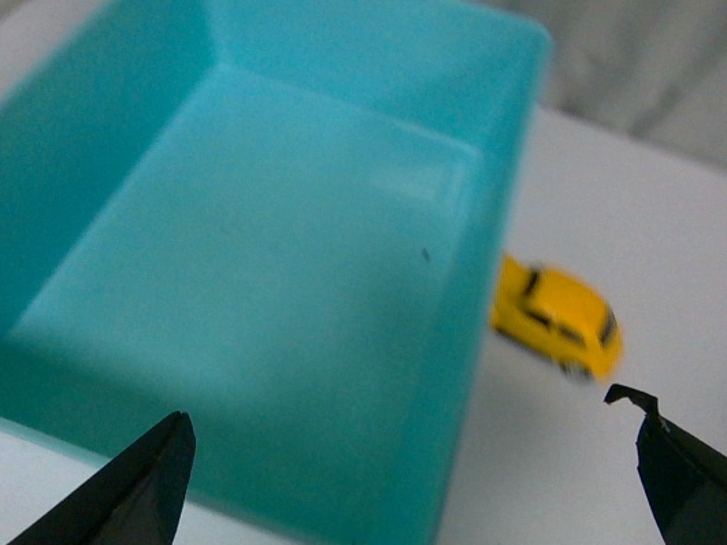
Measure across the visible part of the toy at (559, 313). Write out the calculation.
Actual span ≈ 5.1 cm
Edge pixels: (537, 353), (579, 279)
Span in the image = √((579 - 537)² + (353 - 279)²) = 85 px
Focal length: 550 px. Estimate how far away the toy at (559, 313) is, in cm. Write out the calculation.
Depth = focal length · actual span / span in the image = 550 · 5.1 / 85 = 33.0 cm
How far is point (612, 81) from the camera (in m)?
0.392
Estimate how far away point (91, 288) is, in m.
0.320
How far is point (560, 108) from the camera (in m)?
0.424
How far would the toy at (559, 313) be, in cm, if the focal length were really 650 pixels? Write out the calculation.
Depth = focal length · actual span / span in the image = 650 · 5.1 / 85 = 39.0 cm
